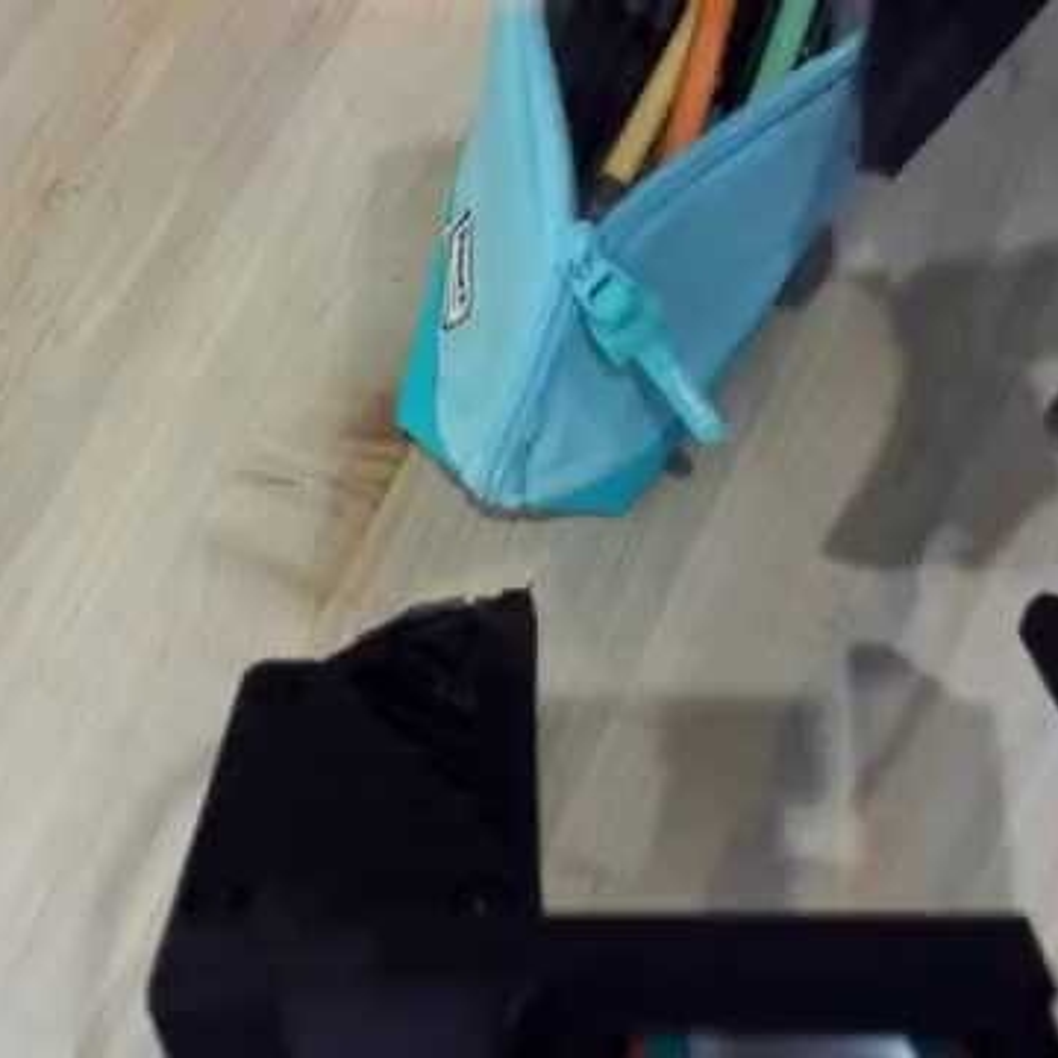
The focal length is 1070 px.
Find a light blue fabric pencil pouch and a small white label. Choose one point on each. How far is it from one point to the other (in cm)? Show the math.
Light blue fabric pencil pouch: pixel (586, 318), depth: about 25.4 cm
Small white label: pixel (462, 230), depth: about 30.5 cm
Gap across the image: about 4.8 cm
Depth gap = 30.5 - 25.4 = 5.1 cm
Straight-line distance = sqrt(gap across the image^2 + depth gap^2) = sqrt(4.8^2 + 5.1^2) = 7.0 cm
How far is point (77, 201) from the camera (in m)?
0.348
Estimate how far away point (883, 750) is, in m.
0.316
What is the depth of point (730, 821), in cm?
31.0
